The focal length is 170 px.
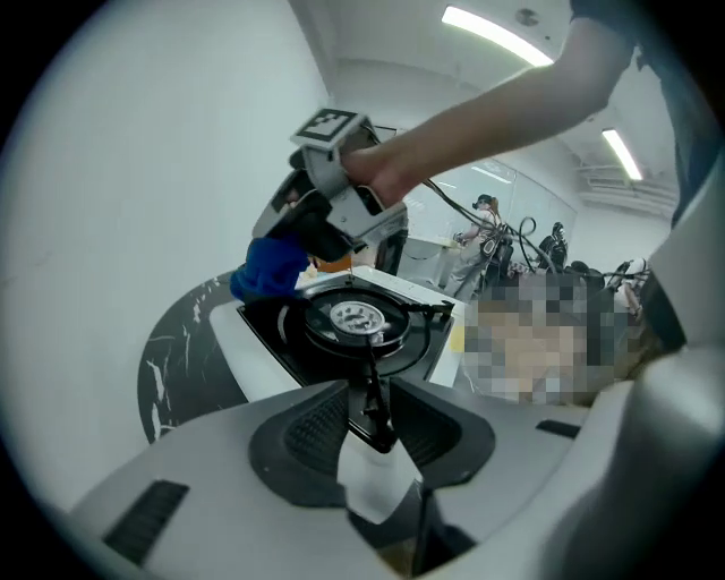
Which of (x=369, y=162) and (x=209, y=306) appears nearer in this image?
(x=369, y=162)

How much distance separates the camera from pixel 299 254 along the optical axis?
19.5 centimetres

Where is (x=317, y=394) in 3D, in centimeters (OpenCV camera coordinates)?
(-2.6, 5.5, 8.2)

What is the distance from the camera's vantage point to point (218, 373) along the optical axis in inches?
7.05

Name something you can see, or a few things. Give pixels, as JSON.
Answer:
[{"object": "black pan-support prong", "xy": [370, 384]}]

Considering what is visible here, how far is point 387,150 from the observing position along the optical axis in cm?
13.8

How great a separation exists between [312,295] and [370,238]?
11.8cm

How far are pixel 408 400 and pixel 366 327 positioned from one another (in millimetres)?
105

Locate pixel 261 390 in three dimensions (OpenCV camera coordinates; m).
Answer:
(-0.088, 0.082, 0.117)

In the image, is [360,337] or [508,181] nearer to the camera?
[360,337]

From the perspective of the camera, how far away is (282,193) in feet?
0.51

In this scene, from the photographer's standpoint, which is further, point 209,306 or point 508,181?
point 508,181

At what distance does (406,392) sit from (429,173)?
0.628ft

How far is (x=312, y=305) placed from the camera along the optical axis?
0.21 metres

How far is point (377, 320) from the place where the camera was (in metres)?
0.20

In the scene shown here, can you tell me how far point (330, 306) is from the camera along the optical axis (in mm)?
215

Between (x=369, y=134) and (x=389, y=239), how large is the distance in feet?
1.08

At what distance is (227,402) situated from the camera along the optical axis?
149 millimetres
